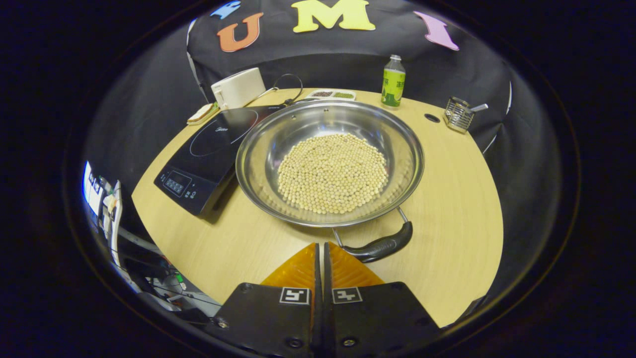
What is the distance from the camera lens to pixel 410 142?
0.21 metres

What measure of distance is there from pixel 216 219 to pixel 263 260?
0.395ft

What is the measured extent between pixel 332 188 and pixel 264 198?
0.10 m

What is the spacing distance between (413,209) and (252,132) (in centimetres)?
29.8

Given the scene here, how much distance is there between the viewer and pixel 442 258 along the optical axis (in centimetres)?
15.5

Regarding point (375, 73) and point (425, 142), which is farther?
point (375, 73)

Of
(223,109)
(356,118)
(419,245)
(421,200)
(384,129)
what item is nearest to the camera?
(419,245)

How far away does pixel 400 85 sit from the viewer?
0.33m

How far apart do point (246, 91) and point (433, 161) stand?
0.68 metres

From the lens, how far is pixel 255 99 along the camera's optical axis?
0.57m

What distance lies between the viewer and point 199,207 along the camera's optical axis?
188 mm

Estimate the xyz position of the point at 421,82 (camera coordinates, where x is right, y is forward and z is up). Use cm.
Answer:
(44.4, 45.5, 50.1)

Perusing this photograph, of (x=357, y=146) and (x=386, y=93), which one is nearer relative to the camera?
(x=357, y=146)

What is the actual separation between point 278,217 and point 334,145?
19.5cm

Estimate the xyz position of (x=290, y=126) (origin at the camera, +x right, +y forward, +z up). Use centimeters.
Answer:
(-5.7, 29.1, 12.5)

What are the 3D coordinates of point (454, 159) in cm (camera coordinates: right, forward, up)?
(30.9, 26.6, 6.1)

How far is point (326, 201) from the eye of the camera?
0.23 meters

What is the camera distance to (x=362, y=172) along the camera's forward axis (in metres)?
0.25

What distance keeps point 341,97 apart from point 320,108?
23.6 centimetres

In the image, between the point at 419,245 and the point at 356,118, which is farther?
the point at 356,118

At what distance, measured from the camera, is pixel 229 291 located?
152 mm

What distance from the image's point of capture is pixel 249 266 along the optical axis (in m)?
0.18

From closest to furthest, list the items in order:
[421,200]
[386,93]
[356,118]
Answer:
[421,200]
[356,118]
[386,93]
